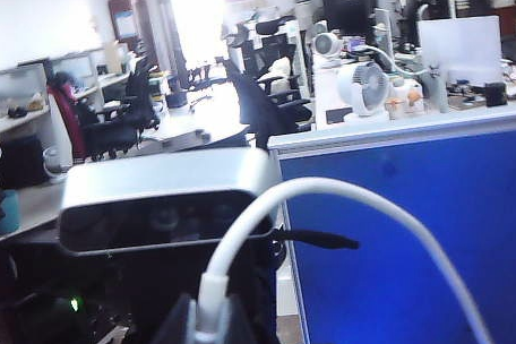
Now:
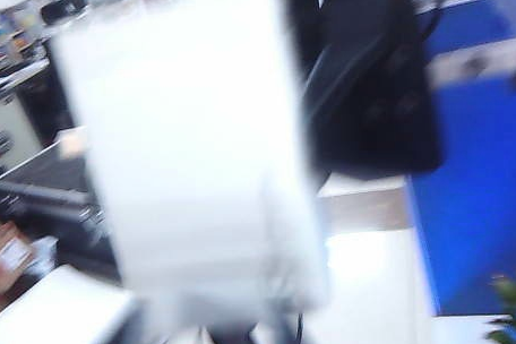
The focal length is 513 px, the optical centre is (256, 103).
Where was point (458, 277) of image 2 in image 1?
out of view
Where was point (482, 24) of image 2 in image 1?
[375, 169]
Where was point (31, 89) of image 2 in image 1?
out of view
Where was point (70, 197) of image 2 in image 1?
out of view
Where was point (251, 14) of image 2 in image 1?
moved
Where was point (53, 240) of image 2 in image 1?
out of view
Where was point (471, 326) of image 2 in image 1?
out of view
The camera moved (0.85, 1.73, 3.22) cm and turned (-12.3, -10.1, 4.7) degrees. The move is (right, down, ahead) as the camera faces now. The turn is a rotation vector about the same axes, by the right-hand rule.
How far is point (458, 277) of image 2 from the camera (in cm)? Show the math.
In image 1: out of view, so can't triangulate
Depth ~ 68.8 cm
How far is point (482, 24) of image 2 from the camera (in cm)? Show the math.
In image 1: (375, 169)
Lens distortion: small
With the camera's turn undone = (375, 169) rotated by (12.3, 10.1, -4.7) degrees = (476, 44)
Disparity in y = 44 - 24 = 20 px
Pixels from centre = 44 - 103 = -59 px
Depth = (focal length * move down - pixels from centre * move ahead) / disparity = (513 * 1.73 - (-59) * 3.22) / 20 = (887.49 - (-189.98)) / 20 = 1077.47 / 20 = 53.9 cm
